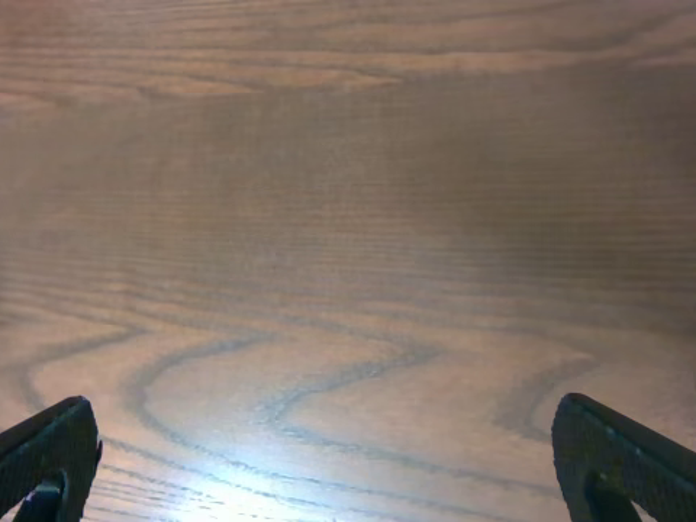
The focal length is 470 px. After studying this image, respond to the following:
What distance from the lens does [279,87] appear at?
343 millimetres

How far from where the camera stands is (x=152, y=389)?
11.96 inches

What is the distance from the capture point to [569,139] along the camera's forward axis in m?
0.296

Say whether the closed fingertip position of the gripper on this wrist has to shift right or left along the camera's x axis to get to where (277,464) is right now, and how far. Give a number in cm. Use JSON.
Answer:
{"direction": "left", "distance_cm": 3.6}

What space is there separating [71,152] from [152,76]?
9.0 cm

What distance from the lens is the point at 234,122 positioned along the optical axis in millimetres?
343

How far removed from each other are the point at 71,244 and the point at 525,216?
0.321m

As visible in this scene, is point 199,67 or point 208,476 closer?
point 208,476

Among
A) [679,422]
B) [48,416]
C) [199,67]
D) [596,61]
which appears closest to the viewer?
[48,416]

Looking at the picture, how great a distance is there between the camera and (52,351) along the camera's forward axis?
12.74 inches

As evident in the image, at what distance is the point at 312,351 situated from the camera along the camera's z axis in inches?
11.48

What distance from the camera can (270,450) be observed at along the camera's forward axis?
281mm

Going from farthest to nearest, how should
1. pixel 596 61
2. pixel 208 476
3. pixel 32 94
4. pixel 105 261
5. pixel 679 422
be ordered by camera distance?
pixel 32 94 > pixel 105 261 > pixel 596 61 > pixel 208 476 > pixel 679 422

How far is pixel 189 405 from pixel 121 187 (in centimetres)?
17.2

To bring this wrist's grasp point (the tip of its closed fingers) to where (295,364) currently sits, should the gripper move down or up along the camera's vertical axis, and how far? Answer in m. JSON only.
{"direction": "down", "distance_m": 0.030}

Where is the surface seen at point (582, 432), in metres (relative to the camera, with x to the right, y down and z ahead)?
(0.041, 0.030, 0.086)

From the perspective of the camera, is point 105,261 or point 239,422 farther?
point 105,261

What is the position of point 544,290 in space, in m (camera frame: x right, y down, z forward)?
(0.112, 0.017, 0.277)

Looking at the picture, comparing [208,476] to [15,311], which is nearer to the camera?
[208,476]

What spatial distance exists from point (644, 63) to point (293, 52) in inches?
9.10

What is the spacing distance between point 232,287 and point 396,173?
13.2 cm

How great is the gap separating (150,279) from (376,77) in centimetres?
21.3

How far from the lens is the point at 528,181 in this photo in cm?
29.4

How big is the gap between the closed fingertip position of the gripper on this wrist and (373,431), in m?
0.192

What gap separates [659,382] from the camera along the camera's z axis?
0.840 ft

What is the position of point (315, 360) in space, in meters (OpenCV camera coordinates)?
(-0.021, 0.061, 0.290)

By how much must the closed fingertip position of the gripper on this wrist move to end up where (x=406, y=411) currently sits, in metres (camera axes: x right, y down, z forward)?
(0.040, 0.052, 0.179)
